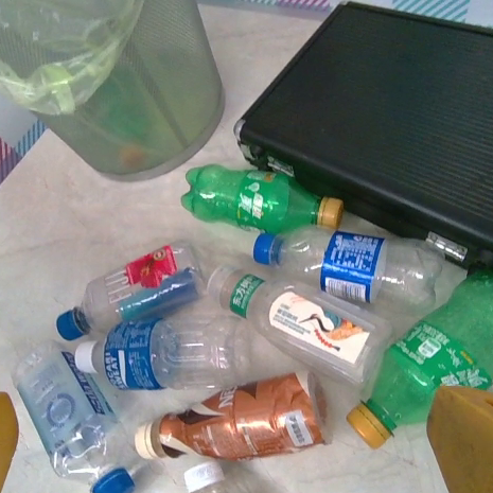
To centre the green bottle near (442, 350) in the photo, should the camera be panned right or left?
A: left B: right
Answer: B
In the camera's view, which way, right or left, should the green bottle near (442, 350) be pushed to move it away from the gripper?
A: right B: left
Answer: A
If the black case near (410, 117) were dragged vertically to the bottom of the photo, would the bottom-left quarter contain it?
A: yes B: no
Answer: B
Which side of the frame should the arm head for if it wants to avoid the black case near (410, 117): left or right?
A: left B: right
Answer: A
